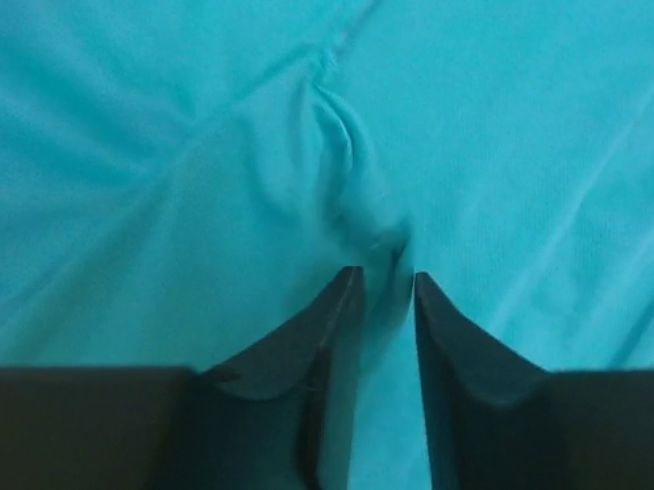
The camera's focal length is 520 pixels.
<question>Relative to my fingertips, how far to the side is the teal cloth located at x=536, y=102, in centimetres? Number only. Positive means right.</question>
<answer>5.4</answer>
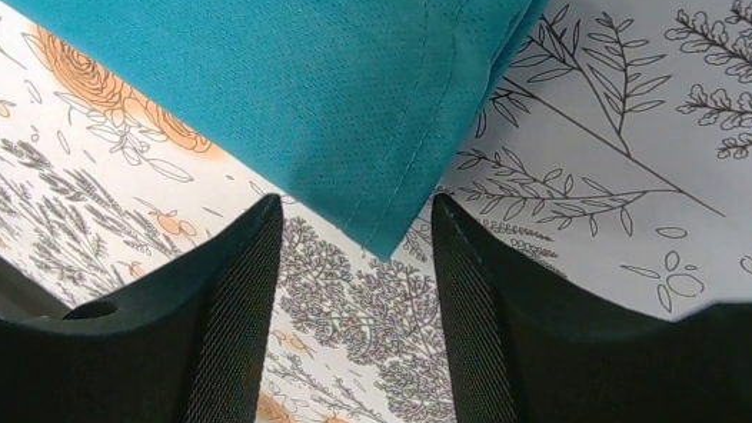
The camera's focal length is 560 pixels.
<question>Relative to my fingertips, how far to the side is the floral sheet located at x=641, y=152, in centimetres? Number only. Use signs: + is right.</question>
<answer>6.3</answer>
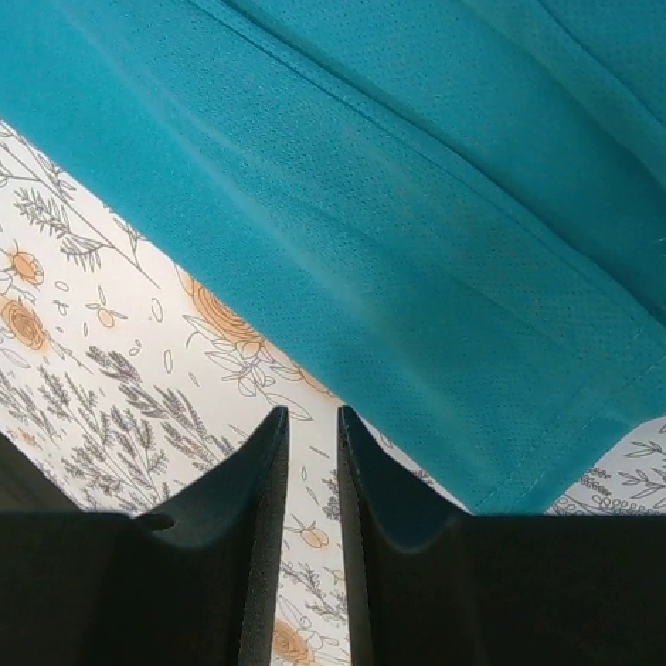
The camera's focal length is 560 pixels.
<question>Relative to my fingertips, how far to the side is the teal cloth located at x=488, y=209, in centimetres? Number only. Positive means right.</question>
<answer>4.4</answer>
